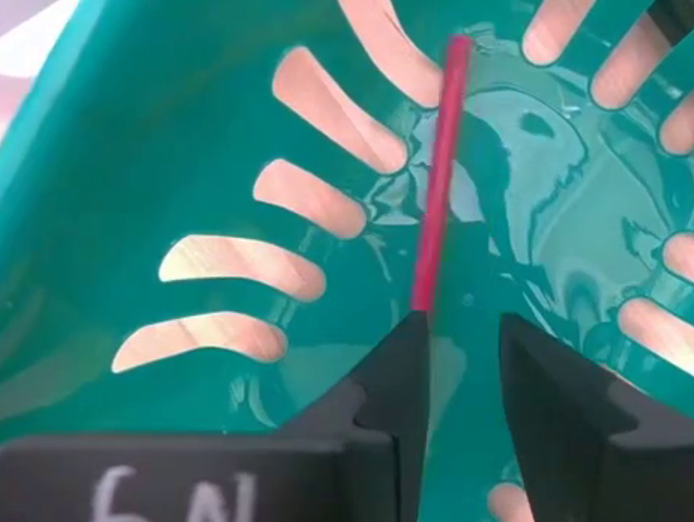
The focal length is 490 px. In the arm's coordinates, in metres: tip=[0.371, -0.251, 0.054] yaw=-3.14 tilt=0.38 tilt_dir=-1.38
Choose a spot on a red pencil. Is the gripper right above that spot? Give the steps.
Red pencil: at (440, 178)
Going straight down, the gripper lands at: (457, 324)
Gap right in the picture: about -0.006 m
Gap up in the picture: about 0.046 m
Picture right, in the arm's axes = (cos(yaw), sin(yaw)) = (cos(-3.14), sin(-3.14)) = (-1.000, -0.002)
Picture up, in the arm's axes = (-sin(yaw), cos(yaw)) = (0.002, -1.000)
Move = gap right * picture right + gap up * picture up = -0.006 * (-1.000, -0.002) + 0.046 * (0.002, -1.000) = (0.006, -0.046) m
Goal = tip + move = (0.371, -0.251) + (0.006, -0.046) = (0.377, -0.297) m
Distance to move = sqrt(0.006^2 + (-0.046)^2) = 0.046 m
Lined up (within 0.02 m)? 0.046 >= 0.02, so no
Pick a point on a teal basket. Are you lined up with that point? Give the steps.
Teal basket: at (116, 178)
Going straight down, the gripper lands at: (457, 324)
Gap right in the picture: about -0.067 m
Gap up in the picture: about 0.034 m
Picture right, in the arm's axes = (cos(yaw), sin(yaw)) = (cos(-3.14), sin(-3.14)) = (-1.000, -0.002)
Picture up, in the arm's axes = (-sin(yaw), cos(yaw)) = (0.002, -1.000)
Move = gap right * picture right + gap up * picture up = -0.067 * (-1.000, -0.002) + 0.034 * (0.002, -1.000) = (0.067, -0.034) m
Goal = tip + move = (0.371, -0.251) + (0.067, -0.034) = (0.438, -0.285) m
Distance to move = sqrt(0.067^2 + (-0.034)^2) = 0.075 m
Lined up (within 0.02 m)? 0.075 >= 0.02, so no
